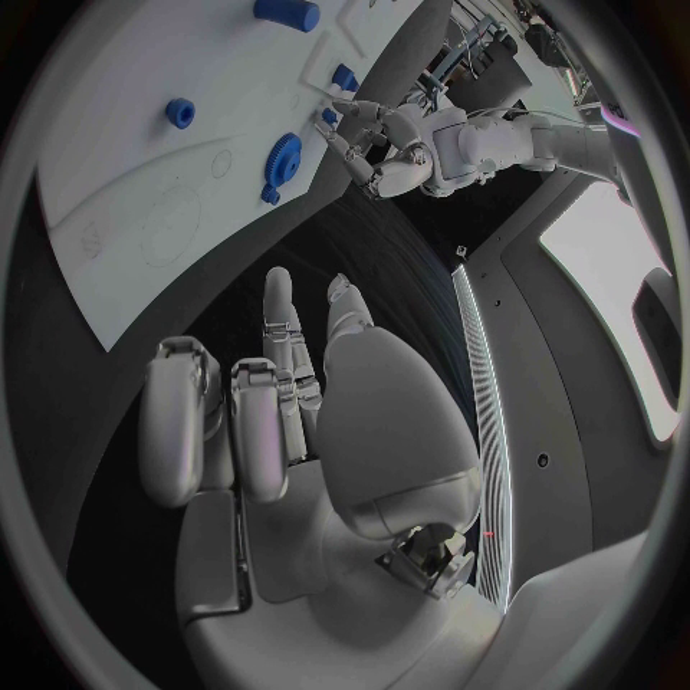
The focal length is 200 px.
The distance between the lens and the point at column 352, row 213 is 1.24 meters.
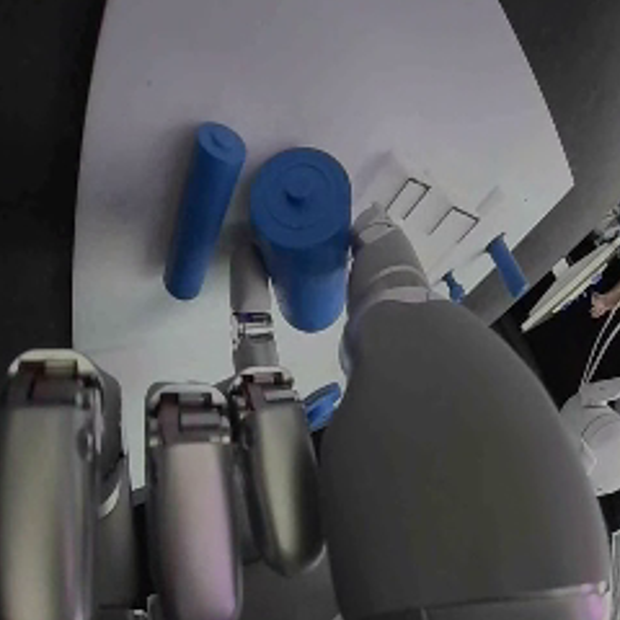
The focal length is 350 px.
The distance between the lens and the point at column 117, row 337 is 0.14 meters.
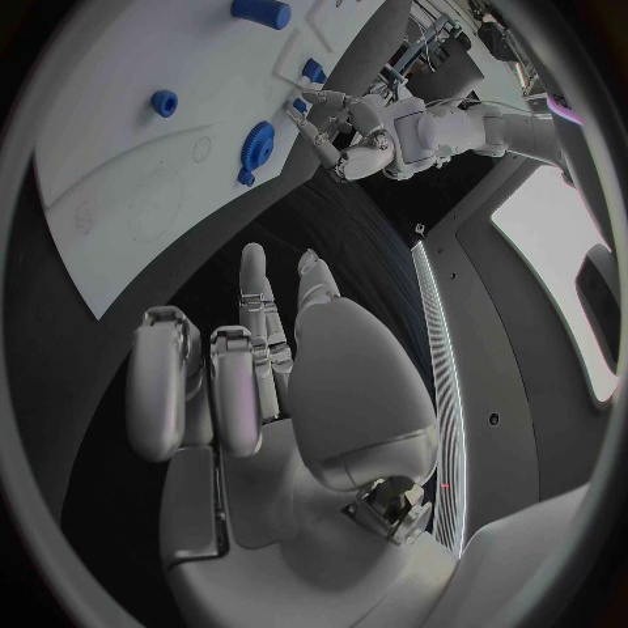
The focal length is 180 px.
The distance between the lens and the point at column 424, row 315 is 1.81 meters.
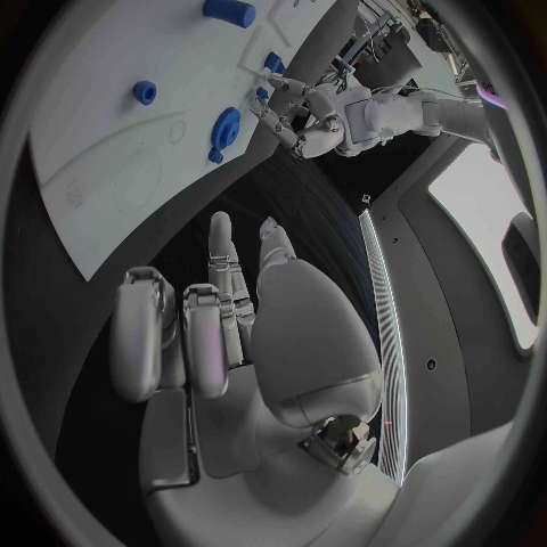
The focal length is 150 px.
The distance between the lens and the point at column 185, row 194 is 0.24 meters.
